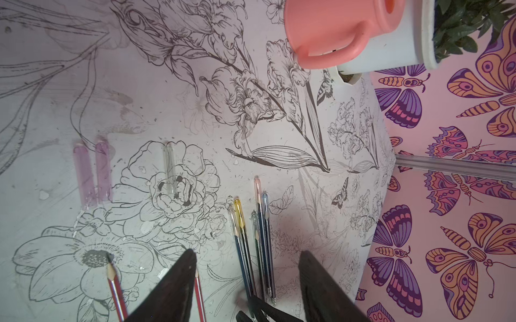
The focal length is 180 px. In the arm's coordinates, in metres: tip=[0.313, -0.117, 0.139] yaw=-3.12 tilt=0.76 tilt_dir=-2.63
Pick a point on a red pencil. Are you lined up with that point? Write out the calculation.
Red pencil: pixel (113, 282)
Going straight down, the gripper lands at: (171, 194)
Gap right in the picture ≈ -0.055 m
Gap up in the picture ≈ -0.066 m
Picture right, in the arm's axes = (cos(yaw), sin(yaw)) = (cos(-3.12), sin(-3.12)) = (-1.000, -0.022)
Picture up, in the arm's axes = (-sin(yaw), cos(yaw)) = (0.022, -1.000)
Move = gap right · picture right + gap up · picture up = -0.055 · (-1.000, -0.022) + (-0.066) · (0.022, -1.000) = (0.054, 0.067) m
Goal = tip + move = (0.313, -0.117) + (0.054, 0.067) = (0.367, -0.050) m
Distance to move = √(0.054² + 0.067²) = 0.086 m
Lined up (within 0.02 m)? 0.086 ≥ 0.02, so no
